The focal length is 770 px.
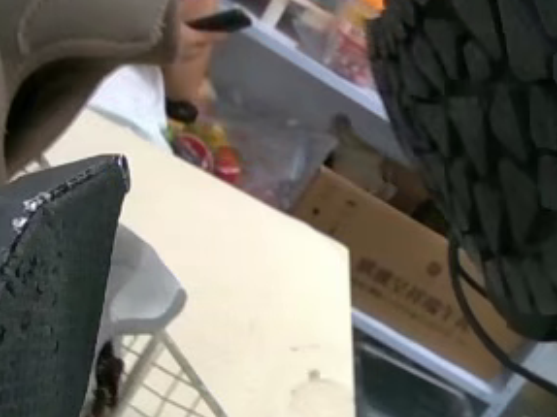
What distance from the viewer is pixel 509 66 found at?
0.123 meters

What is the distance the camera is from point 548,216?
12.1 centimetres

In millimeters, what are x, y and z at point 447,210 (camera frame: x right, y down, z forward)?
(36, 0, 162)

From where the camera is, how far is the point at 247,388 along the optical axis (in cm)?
56.7

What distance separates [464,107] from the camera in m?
0.139

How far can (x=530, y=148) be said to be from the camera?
0.122 meters

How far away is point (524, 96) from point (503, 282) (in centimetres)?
3.8

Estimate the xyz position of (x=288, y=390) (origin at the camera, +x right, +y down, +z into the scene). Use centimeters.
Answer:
(0.8, 13.5, 59.0)

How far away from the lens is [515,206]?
130mm

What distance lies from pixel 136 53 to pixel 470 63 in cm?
11.2

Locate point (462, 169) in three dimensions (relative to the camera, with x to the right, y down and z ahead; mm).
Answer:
(36, -8, 146)

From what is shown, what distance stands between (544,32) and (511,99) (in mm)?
15

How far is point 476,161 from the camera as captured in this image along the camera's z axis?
0.139 meters

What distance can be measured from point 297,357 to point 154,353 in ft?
1.019

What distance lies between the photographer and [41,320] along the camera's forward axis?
0.078m

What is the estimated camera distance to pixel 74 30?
20.7 cm

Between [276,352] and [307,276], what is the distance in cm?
13.9

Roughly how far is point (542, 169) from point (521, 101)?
12mm
